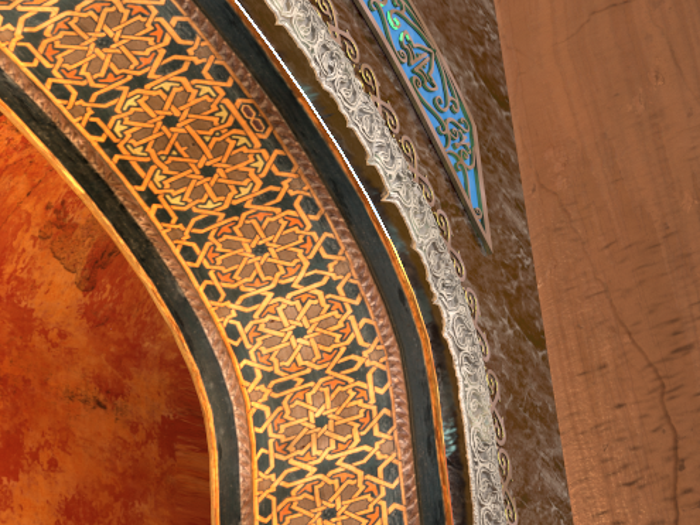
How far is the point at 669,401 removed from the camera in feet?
2.75

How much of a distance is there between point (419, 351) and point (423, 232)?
477 millimetres

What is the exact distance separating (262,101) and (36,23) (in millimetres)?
856

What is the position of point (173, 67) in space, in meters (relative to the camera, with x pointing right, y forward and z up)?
(-0.65, 4.64, 0.73)

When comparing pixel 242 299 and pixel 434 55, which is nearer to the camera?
pixel 242 299

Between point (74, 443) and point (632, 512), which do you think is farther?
point (74, 443)

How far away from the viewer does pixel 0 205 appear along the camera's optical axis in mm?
7195

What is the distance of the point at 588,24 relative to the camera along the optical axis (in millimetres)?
979

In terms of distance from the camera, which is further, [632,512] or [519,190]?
[519,190]

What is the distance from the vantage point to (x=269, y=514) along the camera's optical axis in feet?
16.6

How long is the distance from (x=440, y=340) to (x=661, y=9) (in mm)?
4003

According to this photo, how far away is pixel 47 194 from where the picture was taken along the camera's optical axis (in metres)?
7.35

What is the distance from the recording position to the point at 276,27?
15.0 ft

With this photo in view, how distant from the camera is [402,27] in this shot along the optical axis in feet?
18.1

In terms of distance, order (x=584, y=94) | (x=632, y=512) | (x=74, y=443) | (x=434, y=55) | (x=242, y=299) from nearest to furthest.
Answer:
(x=632, y=512) < (x=584, y=94) < (x=242, y=299) < (x=434, y=55) < (x=74, y=443)

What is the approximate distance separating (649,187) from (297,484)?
168 inches

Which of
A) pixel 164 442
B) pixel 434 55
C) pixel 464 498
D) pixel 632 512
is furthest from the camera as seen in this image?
pixel 164 442

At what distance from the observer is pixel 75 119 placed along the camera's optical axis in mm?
4903

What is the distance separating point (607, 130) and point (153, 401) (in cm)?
755

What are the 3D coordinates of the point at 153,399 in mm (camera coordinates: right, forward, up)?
(-1250, 8287, -909)

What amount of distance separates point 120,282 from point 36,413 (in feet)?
3.32

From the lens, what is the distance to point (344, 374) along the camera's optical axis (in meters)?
5.03

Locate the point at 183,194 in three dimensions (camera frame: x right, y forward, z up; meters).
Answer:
(-0.66, 5.02, 0.28)
